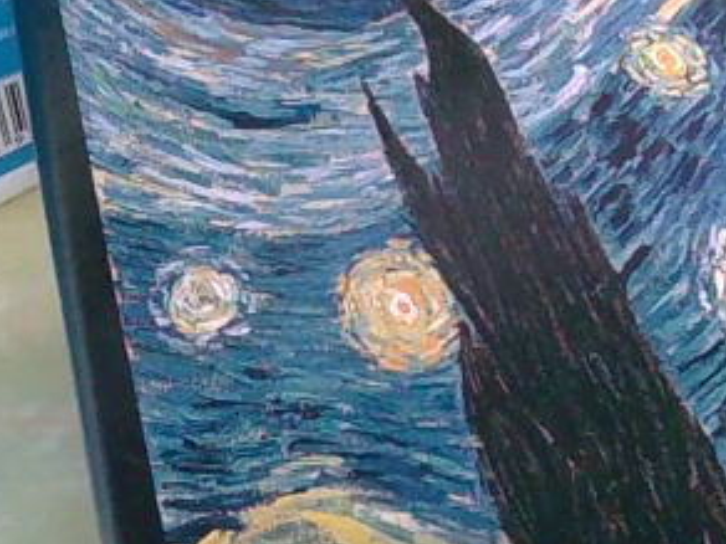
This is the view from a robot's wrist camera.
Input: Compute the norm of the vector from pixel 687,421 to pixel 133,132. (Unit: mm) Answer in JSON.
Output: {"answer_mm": 70}
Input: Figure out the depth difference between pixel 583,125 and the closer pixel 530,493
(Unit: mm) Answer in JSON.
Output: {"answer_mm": 25}
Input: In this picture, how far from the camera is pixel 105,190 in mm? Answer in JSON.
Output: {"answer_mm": 111}
